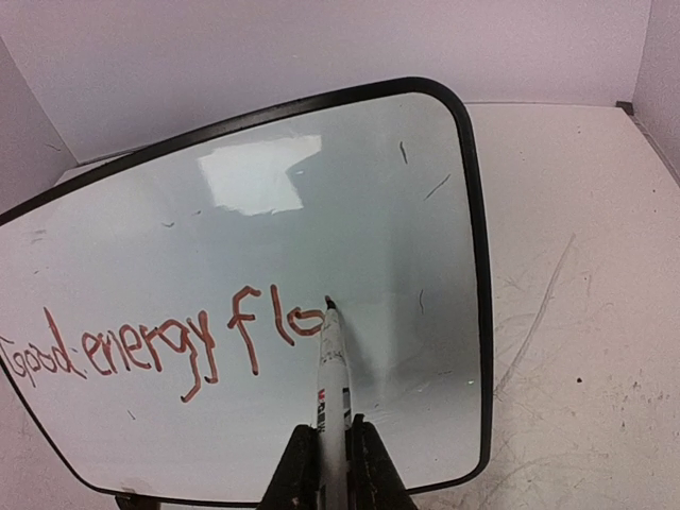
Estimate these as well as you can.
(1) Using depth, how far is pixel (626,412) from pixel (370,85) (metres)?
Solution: 0.269
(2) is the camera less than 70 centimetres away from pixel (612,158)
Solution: Yes
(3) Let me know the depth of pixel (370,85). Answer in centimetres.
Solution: 11.9
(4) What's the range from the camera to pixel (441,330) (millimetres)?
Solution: 145
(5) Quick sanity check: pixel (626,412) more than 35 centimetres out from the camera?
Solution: No
